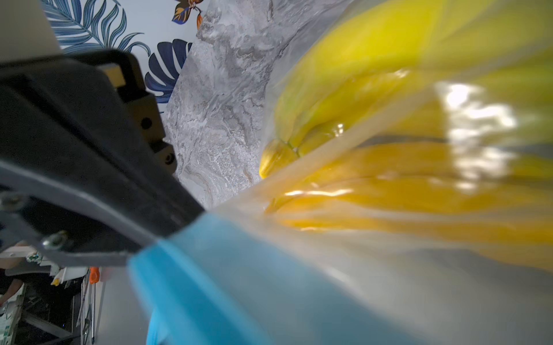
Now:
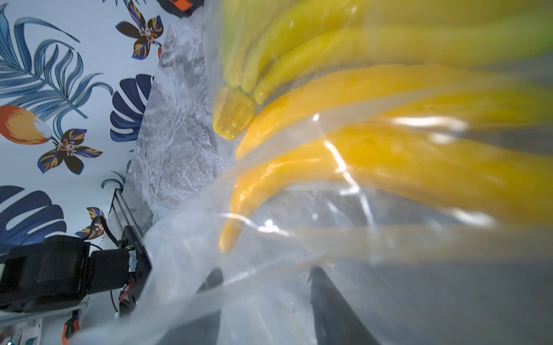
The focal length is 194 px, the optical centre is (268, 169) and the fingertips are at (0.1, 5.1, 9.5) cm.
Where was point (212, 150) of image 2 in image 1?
[246, 148]
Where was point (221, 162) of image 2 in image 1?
[252, 162]
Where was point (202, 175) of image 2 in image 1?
[233, 167]
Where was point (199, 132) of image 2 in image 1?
[235, 127]
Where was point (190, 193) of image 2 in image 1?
[220, 178]
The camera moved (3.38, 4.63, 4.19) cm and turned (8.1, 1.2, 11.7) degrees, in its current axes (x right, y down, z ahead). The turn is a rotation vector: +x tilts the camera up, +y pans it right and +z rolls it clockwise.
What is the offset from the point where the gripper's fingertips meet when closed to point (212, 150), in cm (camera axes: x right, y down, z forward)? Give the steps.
Same point in image 1: (246, 148)
Lens distortion: small
Without the rotation = (246, 148) rotated by (-8.1, -1.2, -11.7) degrees = (241, 181)
Disparity in y = 181 - 150 = 31 px
Pixels from centre = 181 - 169 = 12 px
Depth = (focal length * move down - pixels from centre * move ahead) / disparity = (194 * 4.63 - 12 * 4.19) / 31 = (898.22 - 50.28) / 31 = 847.94 / 31 = 27.4 cm
Right of the camera ~ -7.9 cm
Down from the camera ~ -2.4 cm
Offset = (right, down, depth) - fingertips = (-7.9, -2.4, 27.4) - (0.1, 5.1, 9.5) = (-8.0, -7.5, 17.9) cm
If I closed now, would that point be between the fingertips? no
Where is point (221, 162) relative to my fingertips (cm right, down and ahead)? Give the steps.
Same point in image 1: (252, 162)
Lens distortion: small
Without the rotation = (252, 162) rotated by (-8.1, -1.2, -11.7) degrees = (250, 193)
Disparity in y = 193 - 162 = 31 px
Pixels from centre = 193 - 169 = 24 px
Depth = (focal length * move down - pixels from centre * move ahead) / disparity = (194 * 4.63 - 24 * 4.19) / 31 = (898.22 - 100.56) / 31 = 797.66 / 31 = 25.7 cm
Right of the camera = (x - centre x) * depth / focal length = (221 - 268) * 25.7 / 194 = -6.2 cm
Down from the camera = (y - centre y) * depth / focal length = (162 - 169) * 25.7 / 194 = -0.9 cm
Offset = (right, down, depth) - fingertips = (-6.2, -0.9, 25.7) - (0.1, 5.1, 9.5) = (-6.3, -6.0, 16.2) cm
If I closed now, would that point be between the fingertips? no
